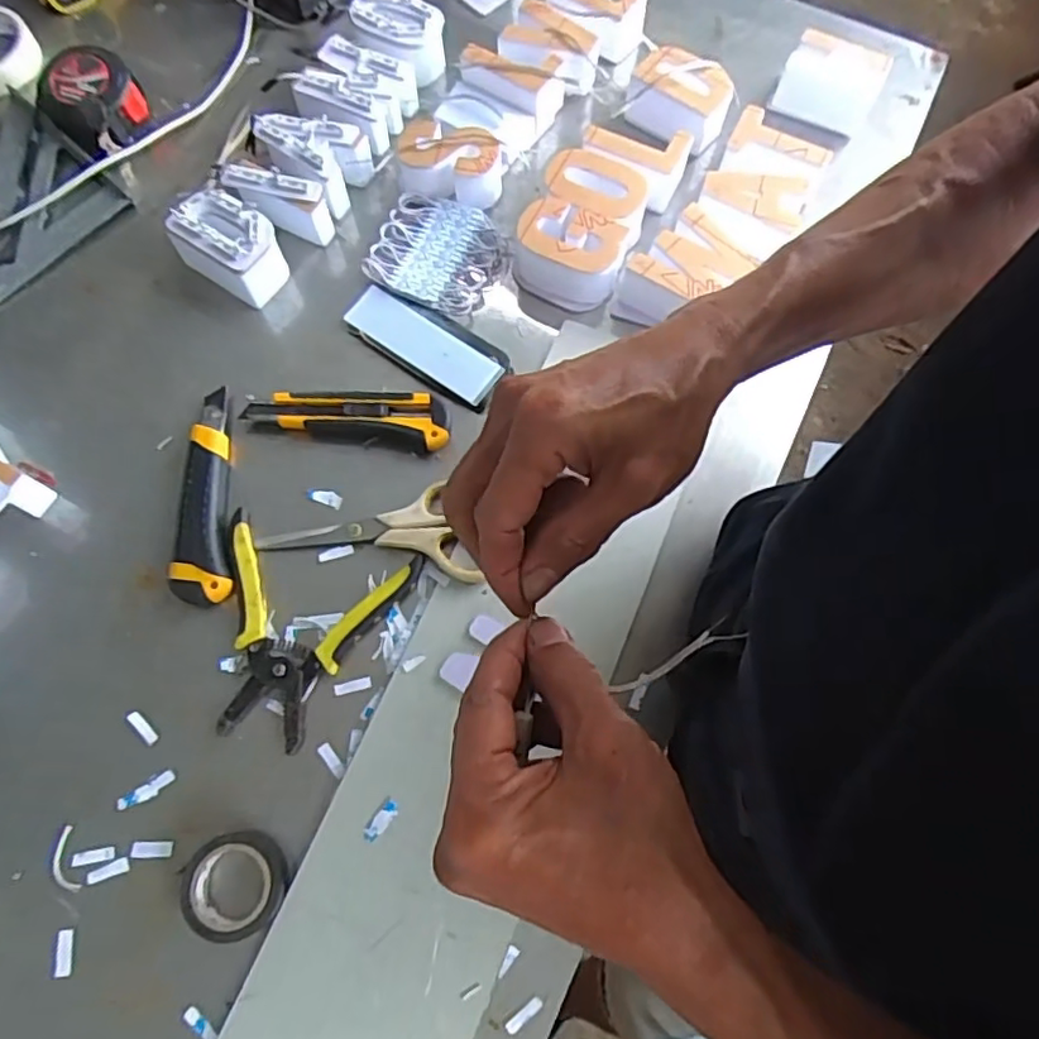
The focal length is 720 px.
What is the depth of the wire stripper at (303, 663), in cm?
50.2
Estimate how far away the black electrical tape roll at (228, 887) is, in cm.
44.6
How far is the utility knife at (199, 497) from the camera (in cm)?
53.1
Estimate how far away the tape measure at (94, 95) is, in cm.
64.0
